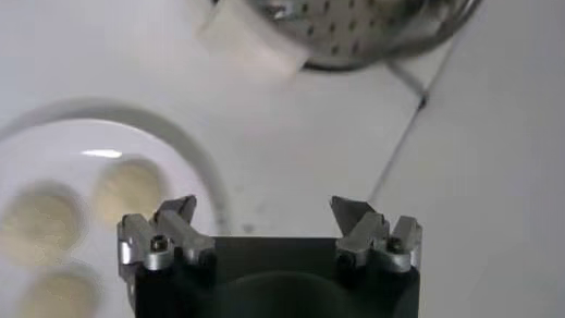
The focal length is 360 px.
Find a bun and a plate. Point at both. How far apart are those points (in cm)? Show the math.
Bun: pixel (130, 190), depth ≈ 40.4 cm
Plate: pixel (60, 135), depth ≈ 38.9 cm
Difference across the image ≈ 9.5 cm
Depth difference = 40.4 − 38.9 = 1.5 cm
Straight-line distance = √(difference across the image² + depth difference²) = √(9.5² + 1.5²) = 9.6 cm
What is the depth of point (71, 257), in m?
0.39
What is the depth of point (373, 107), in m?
0.50
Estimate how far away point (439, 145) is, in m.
0.48
